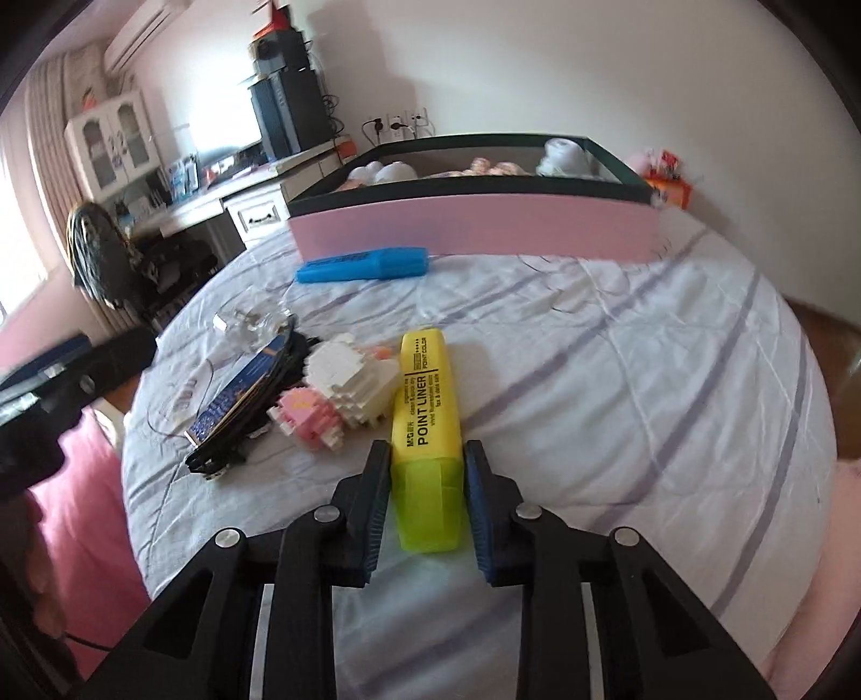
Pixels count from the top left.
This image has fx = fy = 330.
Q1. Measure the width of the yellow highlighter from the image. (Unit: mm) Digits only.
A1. 24

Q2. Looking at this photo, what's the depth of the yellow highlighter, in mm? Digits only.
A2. 118

